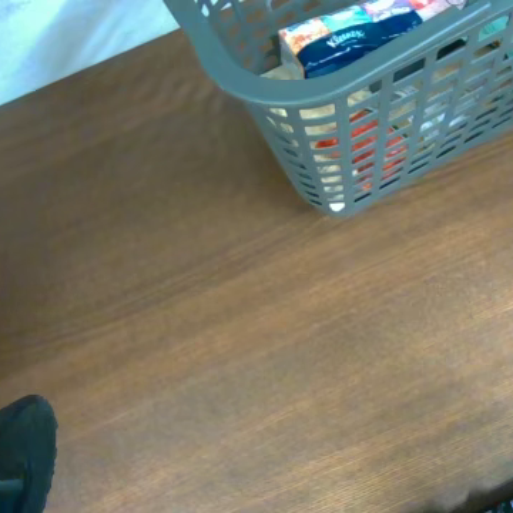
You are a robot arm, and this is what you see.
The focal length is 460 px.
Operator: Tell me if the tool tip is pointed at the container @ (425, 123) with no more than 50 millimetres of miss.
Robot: no
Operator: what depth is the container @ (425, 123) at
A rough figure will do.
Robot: approximately 418 millimetres
